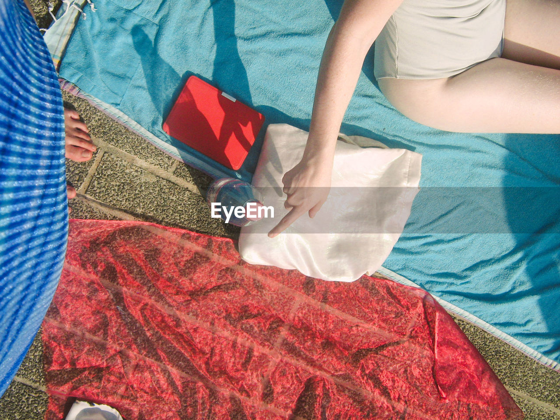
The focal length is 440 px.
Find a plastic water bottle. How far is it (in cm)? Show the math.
Position in the image: (234, 201)
Edge pixels: (208, 189), (261, 216)
Apparent span = sqrt((261 - 208)^2 + (216 - 189)^2) = 59 px
Real span ≈ 11.7 cm
Depth = focal length * real span / apparent span = 440 * 11.7 / 59 = 87.3 cm
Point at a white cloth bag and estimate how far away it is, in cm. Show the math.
Position in the image: (343, 213)
Edge pixels: (239, 239), (419, 179)
Apparent span = sqrt((419 - 239)^2 + (239 - 179)^2) = 190 px
Real span ≈ 37.6 cm
Depth = focal length * real span / apparent span = 440 * 37.6 / 190 = 87.1 cm
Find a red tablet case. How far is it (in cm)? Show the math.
Position in the image: (213, 122)
Edge pixels: (176, 101), (251, 145)
Apparent span = sqrt((251 - 176)^2 + (145 - 101)^2) = 87 px
Real span ≈ 17.3 cm
Depth = focal length * real span / apparent span = 440 * 17.3 / 87 = 87.5 cm
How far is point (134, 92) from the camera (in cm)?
87.9
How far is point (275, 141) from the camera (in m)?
0.869
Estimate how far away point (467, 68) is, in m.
0.808
